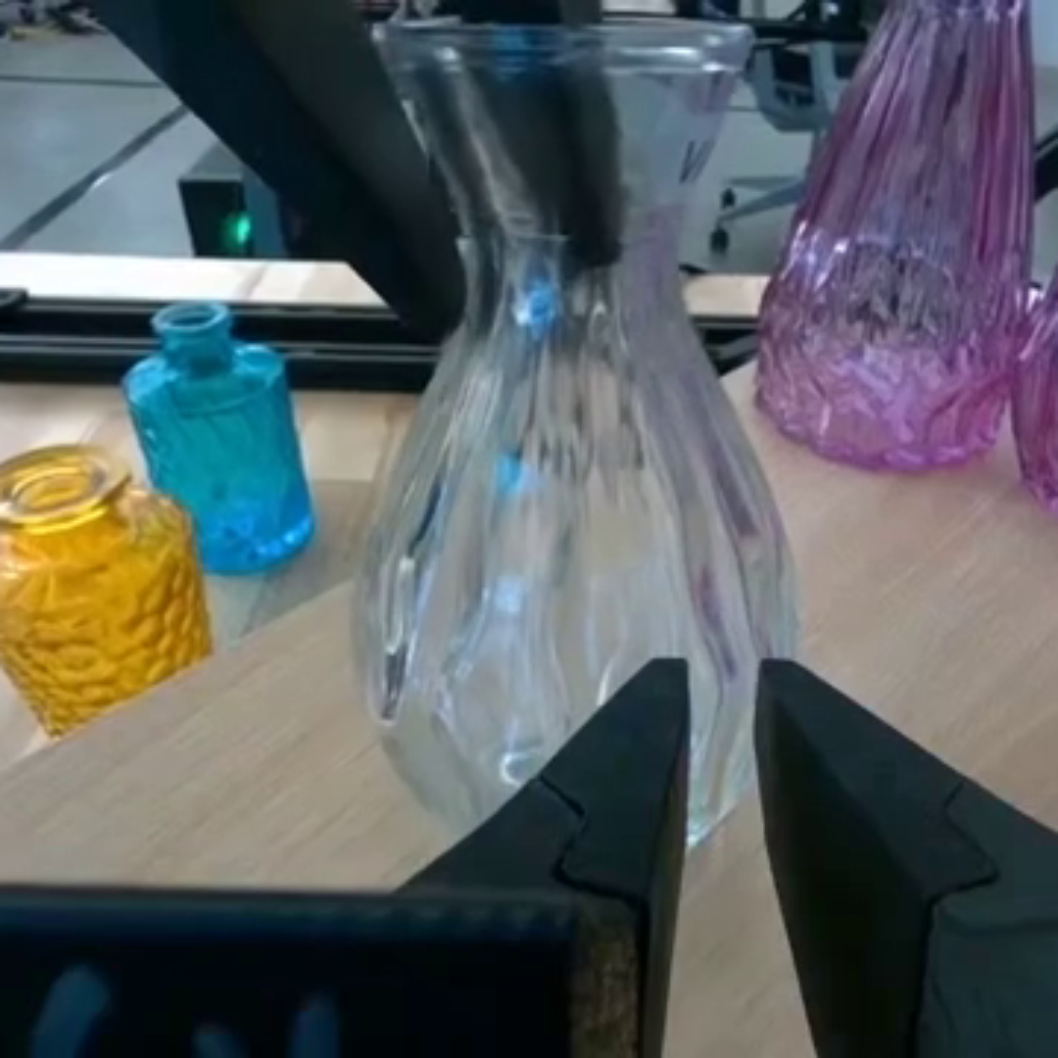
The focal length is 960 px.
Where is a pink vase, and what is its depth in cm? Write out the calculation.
Pixel: (894, 295)
Edge pixels: (800, 205), (1028, 249)
Apparent size = sqrt((1028 - 800)**2 + (249 - 205)**2) = 232 px
Real size ~ 5.4 cm
Distance = focal length * real size / apparent size = 960 * 5.4 / 232 = 22.3 cm
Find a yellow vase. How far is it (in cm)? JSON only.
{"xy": [80, 598], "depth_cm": 30.0}
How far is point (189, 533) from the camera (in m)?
0.331
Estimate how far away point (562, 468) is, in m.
0.112
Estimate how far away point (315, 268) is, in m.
0.673
